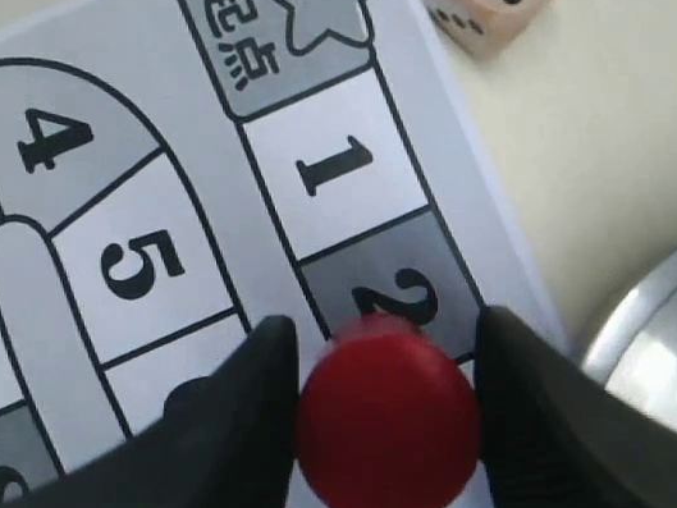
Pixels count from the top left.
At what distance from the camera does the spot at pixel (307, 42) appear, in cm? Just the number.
19.2

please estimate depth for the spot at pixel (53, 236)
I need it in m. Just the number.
0.199

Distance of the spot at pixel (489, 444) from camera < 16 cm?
yes

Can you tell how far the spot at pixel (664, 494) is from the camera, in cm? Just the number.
5.8

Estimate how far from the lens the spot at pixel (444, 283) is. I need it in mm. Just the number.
192

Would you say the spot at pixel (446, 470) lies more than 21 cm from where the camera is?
no

